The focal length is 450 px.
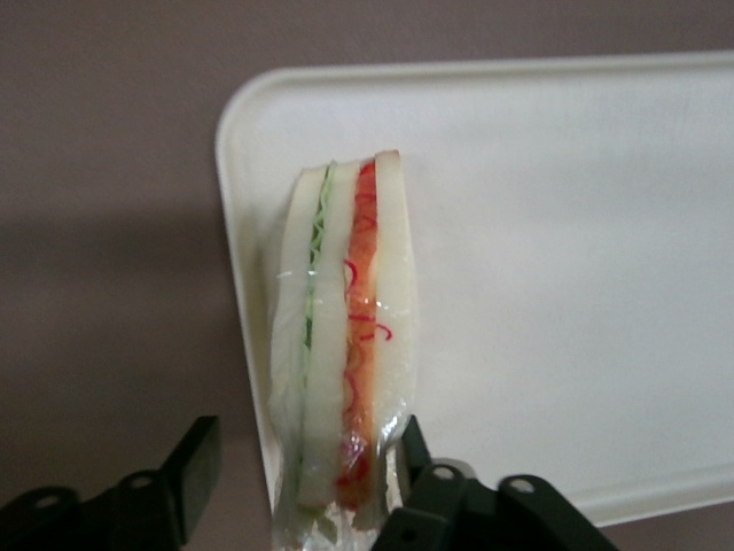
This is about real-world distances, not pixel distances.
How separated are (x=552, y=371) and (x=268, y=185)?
0.602ft

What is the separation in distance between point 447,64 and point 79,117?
0.162 meters

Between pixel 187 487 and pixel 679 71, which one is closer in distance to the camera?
pixel 187 487

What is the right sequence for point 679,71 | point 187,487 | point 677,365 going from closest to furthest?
point 187,487, point 679,71, point 677,365

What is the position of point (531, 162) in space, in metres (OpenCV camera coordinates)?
(0.080, -0.059, 0.220)

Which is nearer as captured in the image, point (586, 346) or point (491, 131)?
point (491, 131)

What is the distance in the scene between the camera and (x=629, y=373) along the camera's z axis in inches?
10.25

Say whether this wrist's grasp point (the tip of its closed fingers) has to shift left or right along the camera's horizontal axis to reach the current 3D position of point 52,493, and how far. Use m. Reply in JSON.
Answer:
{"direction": "left", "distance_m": 0.061}

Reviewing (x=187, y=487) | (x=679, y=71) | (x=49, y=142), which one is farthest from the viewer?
(x=679, y=71)

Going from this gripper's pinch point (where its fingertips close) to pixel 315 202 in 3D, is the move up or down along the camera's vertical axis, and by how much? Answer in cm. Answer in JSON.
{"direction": "up", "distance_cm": 8.1}

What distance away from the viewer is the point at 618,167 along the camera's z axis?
227 millimetres

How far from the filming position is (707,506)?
0.297 metres

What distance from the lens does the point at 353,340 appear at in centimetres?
13.7

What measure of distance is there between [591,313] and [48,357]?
27.7 cm

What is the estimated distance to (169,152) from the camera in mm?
194

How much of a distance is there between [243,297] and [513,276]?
0.451 feet

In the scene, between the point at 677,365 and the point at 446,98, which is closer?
the point at 446,98

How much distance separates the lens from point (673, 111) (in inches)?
8.85

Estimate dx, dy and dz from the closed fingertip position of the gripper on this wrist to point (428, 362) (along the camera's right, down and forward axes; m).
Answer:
(0.043, -0.009, 0.075)

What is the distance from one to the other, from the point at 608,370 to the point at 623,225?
0.277 feet

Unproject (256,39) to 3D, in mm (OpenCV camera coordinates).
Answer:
(-49, -103, 189)

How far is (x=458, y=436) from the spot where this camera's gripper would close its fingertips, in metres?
0.115

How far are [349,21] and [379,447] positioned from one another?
174 mm

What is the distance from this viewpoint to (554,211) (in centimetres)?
22.8

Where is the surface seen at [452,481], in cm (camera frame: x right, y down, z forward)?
(2.0, 5.0, 11.0)

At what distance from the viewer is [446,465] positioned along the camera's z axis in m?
0.116

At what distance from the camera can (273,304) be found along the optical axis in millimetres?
217
